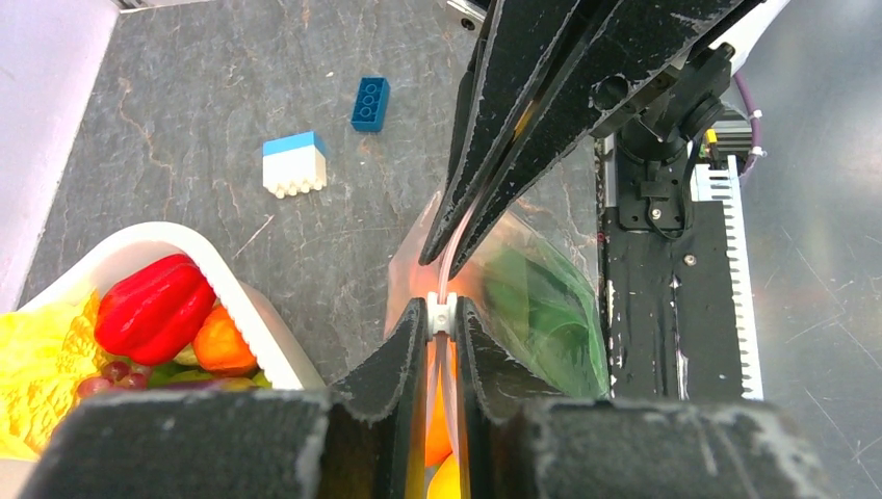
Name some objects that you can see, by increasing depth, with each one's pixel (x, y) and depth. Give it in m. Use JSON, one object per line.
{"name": "white plastic bin", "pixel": [276, 349], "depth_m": 0.324}
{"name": "red bell pepper", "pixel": [148, 317], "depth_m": 0.359}
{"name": "red grape bunch", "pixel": [117, 375], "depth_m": 0.374}
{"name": "orange toy fruit", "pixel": [219, 348], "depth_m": 0.396}
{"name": "white and blue block", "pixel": [295, 164], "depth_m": 0.509}
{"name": "blue toy brick", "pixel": [287, 143], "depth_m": 0.519}
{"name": "blue toy brick", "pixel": [372, 98], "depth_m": 0.530}

